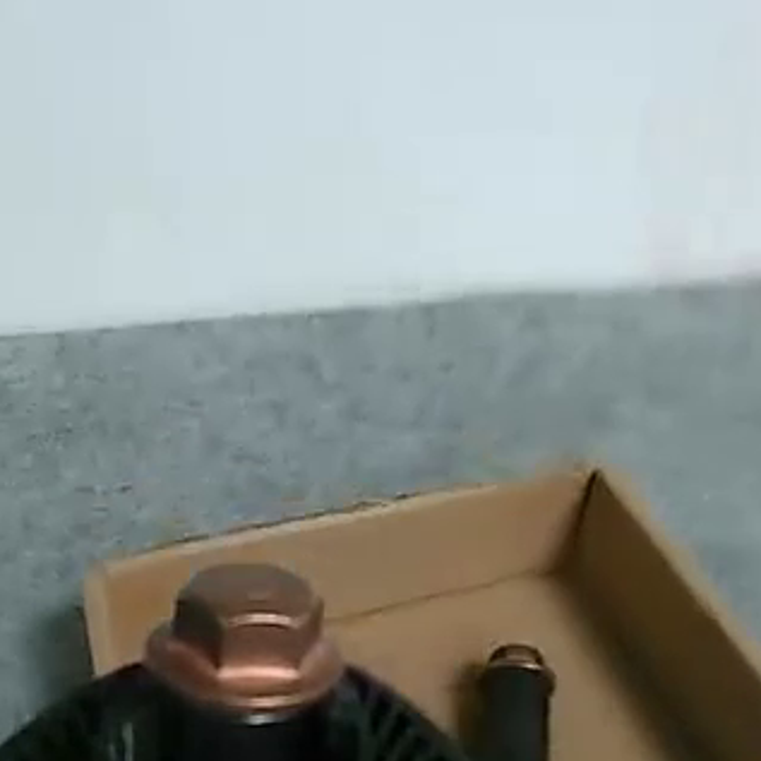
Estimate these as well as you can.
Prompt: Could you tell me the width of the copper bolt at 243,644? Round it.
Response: 0.02 meters

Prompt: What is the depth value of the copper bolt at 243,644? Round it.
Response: 0.11 meters

